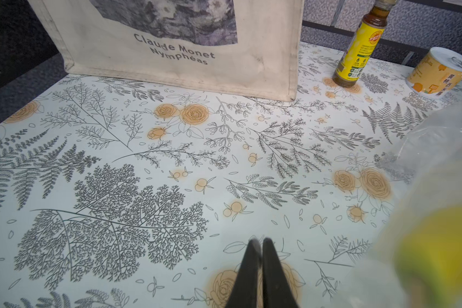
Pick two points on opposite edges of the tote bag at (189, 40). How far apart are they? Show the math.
Physical span ≈ 33.4 cm
Edges: (53, 40), (298, 40)
Span in the image = 298 − 53 = 245 px
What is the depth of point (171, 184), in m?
0.206
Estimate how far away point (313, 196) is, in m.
0.218
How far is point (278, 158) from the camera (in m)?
0.243
